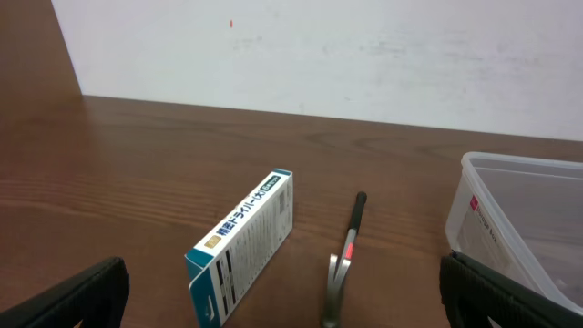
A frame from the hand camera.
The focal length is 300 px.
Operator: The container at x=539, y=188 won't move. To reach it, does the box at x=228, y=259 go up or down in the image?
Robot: up
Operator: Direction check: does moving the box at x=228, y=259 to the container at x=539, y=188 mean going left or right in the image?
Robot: right
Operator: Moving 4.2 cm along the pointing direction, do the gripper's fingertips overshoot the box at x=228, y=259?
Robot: no
